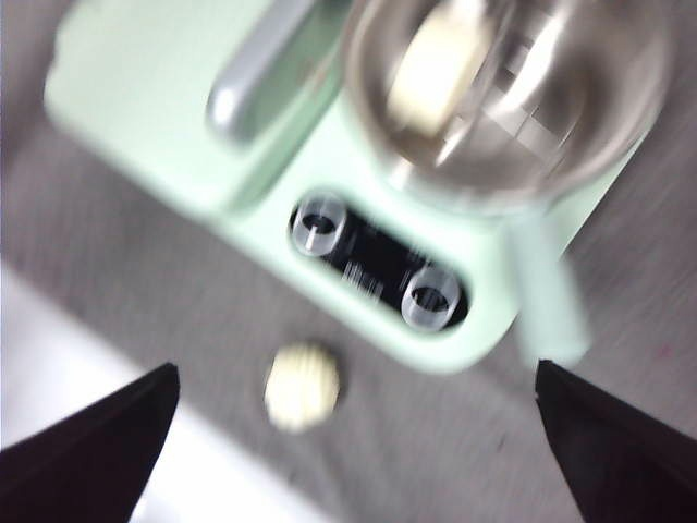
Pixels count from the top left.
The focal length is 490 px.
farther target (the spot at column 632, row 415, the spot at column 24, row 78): The spot at column 24, row 78.
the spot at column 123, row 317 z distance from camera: 40.3 cm.
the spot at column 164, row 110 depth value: 31.8 cm.
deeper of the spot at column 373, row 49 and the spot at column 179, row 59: The spot at column 179, row 59.
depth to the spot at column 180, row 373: 39.4 cm.
